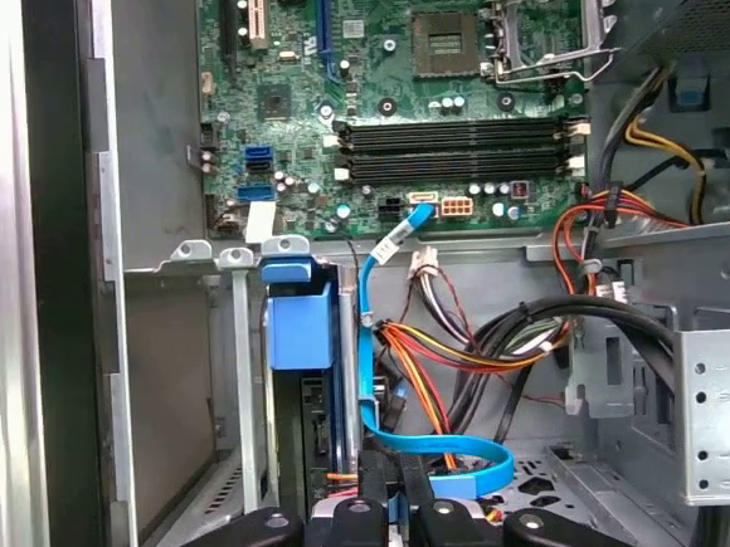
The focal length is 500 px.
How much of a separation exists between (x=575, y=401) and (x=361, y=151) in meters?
0.19

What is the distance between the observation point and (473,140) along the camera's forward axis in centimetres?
31.0

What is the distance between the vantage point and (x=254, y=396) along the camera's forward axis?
0.19 metres

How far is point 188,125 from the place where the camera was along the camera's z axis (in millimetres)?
304

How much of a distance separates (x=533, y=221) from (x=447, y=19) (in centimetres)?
13.9

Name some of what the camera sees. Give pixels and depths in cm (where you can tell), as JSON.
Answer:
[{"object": "disk", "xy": [298, 332], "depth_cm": 17.8}, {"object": "motherboard", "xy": [399, 97], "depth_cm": 31.7}, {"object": "blue cable", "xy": [442, 444]}]

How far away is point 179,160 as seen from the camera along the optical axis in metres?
0.29

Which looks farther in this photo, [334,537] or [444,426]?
[444,426]

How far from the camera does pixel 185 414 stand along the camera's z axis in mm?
279

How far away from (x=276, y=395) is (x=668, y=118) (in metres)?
0.31

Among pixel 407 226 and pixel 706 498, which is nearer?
pixel 706 498

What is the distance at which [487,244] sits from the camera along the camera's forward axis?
0.33m

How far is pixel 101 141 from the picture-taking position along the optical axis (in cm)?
16.9

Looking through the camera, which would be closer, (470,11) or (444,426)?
(444,426)

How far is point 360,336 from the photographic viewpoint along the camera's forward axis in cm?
25.7

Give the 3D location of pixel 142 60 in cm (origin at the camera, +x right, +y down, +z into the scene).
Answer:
(-11.3, -10.8, 25.1)

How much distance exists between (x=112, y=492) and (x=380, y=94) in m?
0.26

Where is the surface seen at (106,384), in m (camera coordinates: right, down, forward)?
(-0.089, 0.038, 0.168)
